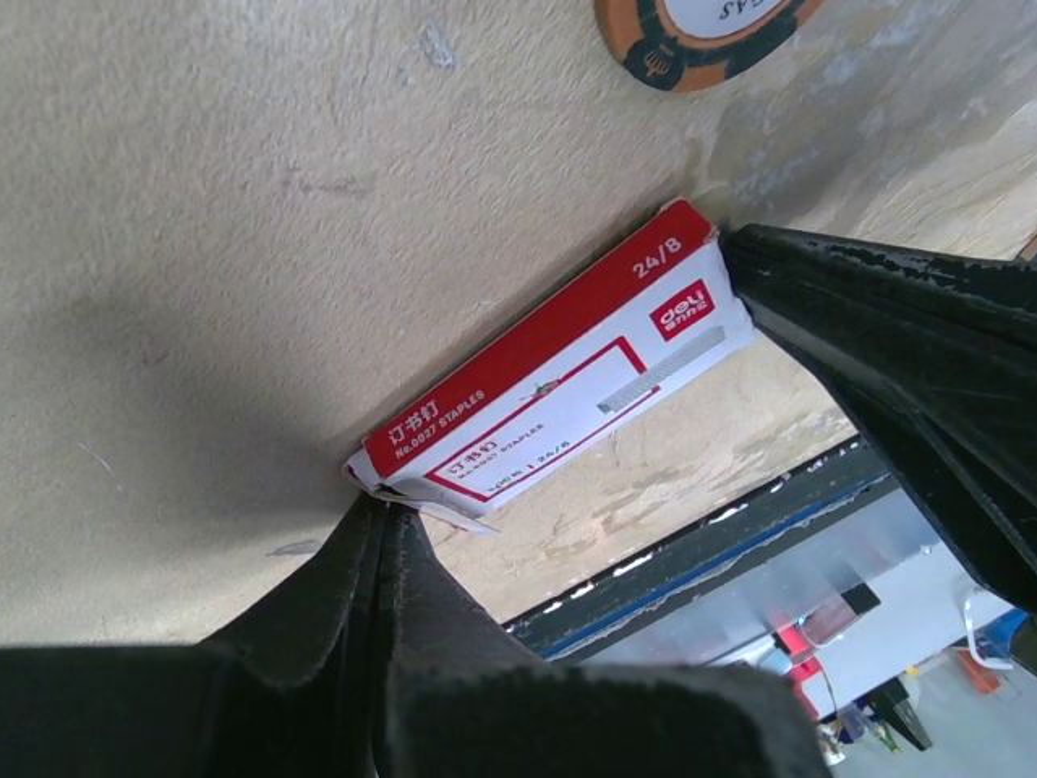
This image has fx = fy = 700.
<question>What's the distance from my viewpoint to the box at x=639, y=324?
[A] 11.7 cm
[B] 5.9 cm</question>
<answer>A</answer>
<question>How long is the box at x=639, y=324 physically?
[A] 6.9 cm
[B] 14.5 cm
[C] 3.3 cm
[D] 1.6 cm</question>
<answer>A</answer>
